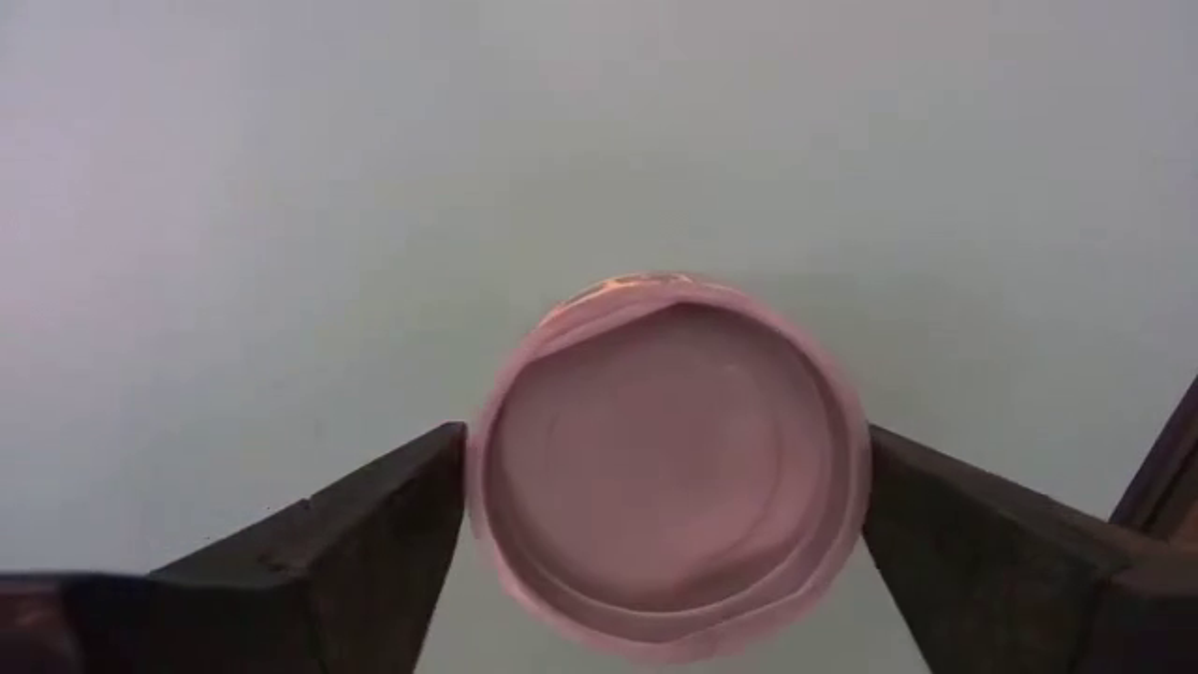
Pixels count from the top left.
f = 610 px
A gripper closing on the small round silver-topped metal can needs an opening of about 6.8 cm.
The green mat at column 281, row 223 is at a depth of 11.9 cm.
In the real scene, the small round silver-topped metal can at column 669, row 467 and the green mat are separated by 9.0 cm, point to point.
